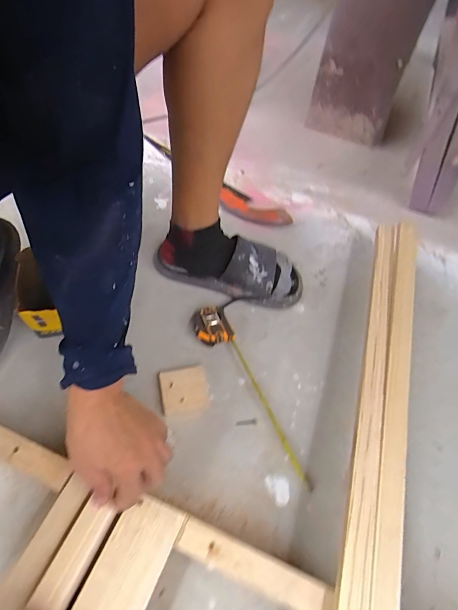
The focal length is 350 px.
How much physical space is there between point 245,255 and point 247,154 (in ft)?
1.330

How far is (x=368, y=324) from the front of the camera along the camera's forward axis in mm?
569

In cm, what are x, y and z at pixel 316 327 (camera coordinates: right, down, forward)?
(16.8, 4.3, 66.4)

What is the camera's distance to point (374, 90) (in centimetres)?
79.5

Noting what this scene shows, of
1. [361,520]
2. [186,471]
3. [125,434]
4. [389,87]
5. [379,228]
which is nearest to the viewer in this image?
[125,434]

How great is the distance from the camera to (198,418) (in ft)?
1.746

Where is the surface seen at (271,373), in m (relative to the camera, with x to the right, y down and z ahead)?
(0.072, 0.115, 0.585)

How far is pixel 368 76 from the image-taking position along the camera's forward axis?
0.779m

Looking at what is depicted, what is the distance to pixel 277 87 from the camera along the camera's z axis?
94.1 cm

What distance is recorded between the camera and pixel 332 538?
1.497ft

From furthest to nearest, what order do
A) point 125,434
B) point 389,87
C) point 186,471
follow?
1. point 389,87
2. point 186,471
3. point 125,434

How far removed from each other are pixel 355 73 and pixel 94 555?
984 millimetres

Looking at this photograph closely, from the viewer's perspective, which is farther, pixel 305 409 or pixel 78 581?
pixel 305 409

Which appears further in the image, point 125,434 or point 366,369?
point 366,369

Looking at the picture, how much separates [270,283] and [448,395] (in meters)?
0.344

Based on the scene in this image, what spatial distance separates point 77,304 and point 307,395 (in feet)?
1.278

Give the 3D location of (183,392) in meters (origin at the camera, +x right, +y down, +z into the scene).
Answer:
(-0.071, 0.137, 0.544)

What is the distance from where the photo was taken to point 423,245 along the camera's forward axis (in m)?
0.727

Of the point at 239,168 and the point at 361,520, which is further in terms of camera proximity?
the point at 239,168

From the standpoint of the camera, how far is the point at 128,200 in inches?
12.85

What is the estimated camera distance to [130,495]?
0.382 metres

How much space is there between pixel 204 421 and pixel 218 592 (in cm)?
20.4

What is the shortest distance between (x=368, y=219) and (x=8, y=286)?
723 mm
